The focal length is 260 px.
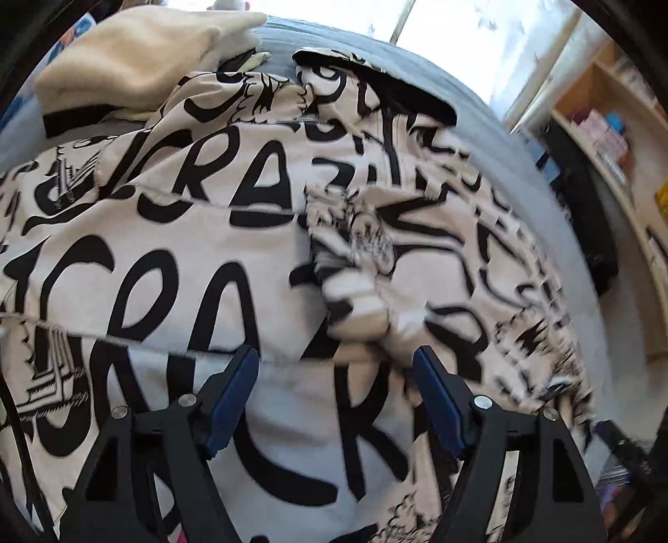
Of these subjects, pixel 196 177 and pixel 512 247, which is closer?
pixel 196 177

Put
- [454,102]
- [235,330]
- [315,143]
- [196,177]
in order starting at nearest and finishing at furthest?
[235,330], [196,177], [315,143], [454,102]

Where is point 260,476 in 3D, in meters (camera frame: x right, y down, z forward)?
(-0.036, 0.093, 0.097)

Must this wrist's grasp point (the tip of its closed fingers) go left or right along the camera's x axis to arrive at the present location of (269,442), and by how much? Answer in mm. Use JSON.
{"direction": "left", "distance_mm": 32}

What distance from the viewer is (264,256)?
153 millimetres

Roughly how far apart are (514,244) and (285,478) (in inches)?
14.26

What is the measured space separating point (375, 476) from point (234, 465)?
0.255ft

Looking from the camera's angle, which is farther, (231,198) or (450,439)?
(231,198)

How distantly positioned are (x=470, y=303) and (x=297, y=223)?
0.484 feet

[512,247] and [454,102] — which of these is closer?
[512,247]

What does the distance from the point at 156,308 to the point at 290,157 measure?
15.4 cm

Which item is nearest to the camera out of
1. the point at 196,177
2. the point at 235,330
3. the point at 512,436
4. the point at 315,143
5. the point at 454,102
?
the point at 512,436

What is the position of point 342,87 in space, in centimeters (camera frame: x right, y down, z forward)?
(1.1, -24.7, 25.4)

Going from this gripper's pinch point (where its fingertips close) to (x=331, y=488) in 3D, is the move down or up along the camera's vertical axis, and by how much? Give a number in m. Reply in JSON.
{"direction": "down", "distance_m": 0.070}

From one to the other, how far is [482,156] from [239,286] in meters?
0.50

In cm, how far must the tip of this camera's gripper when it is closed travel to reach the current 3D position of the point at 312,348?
1.5

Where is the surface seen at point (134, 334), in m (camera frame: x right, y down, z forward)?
(-0.108, 0.027, 0.108)

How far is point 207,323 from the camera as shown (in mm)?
127

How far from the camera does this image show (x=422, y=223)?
0.696 feet

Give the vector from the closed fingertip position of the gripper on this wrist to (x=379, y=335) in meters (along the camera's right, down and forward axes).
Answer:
(0.025, -0.008, 0.005)

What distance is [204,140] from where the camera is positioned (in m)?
0.17

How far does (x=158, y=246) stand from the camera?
133mm

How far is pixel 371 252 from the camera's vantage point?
173 mm

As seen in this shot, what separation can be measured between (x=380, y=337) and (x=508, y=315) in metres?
0.16

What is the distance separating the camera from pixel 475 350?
16.7 centimetres

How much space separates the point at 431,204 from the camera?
0.23 metres

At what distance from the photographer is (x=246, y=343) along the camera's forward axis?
0.425 feet
